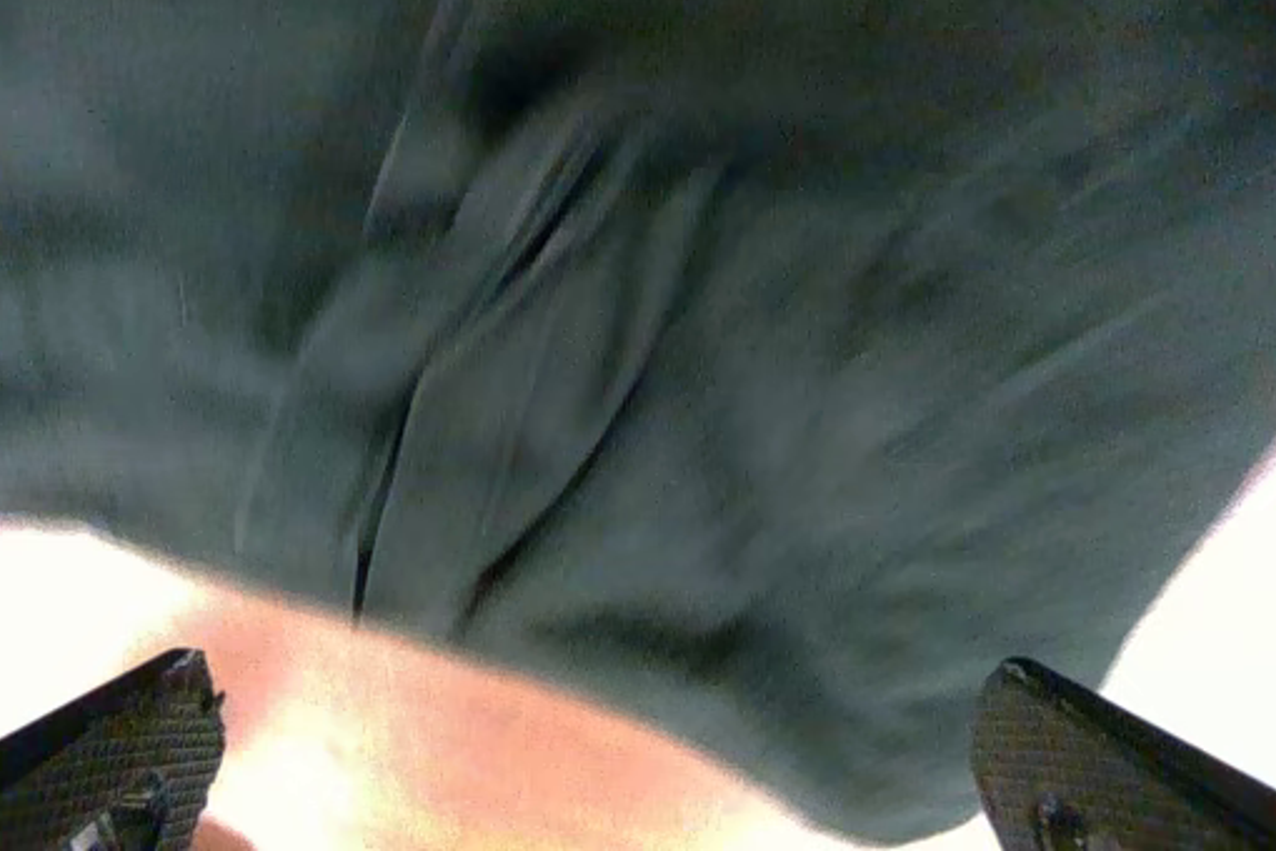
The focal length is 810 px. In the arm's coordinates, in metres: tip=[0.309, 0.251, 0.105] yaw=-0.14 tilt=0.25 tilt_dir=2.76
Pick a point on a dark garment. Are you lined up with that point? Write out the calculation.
Dark garment: pixel (694, 321)
Spot straight below the gripper: (709, 375)
Gap right in the picture ≈ -0.005 m
Gap up in the picture ≈ 0.013 m
Picture right, in the arm's axes = (cos(yaw), sin(yaw)) = (cos(-0.14), sin(-0.14)) = (0.990, -0.140)
Picture up, in the arm's axes = (-sin(yaw), cos(yaw)) = (0.140, 0.990)
Move = gap right × picture right + gap up × picture up = -0.005 × (0.990, -0.140) + 0.013 × (0.140, 0.990) = (-0.003, 0.014) m
New position = tip + move = (0.309, 0.251) + (-0.003, 0.014) = (0.306, 0.265) m
Length of the move = √((-0.003)² + 0.014²) = 0.014 m
Lined up (within 0.02 m)? 0.014 < 0.02, so yes
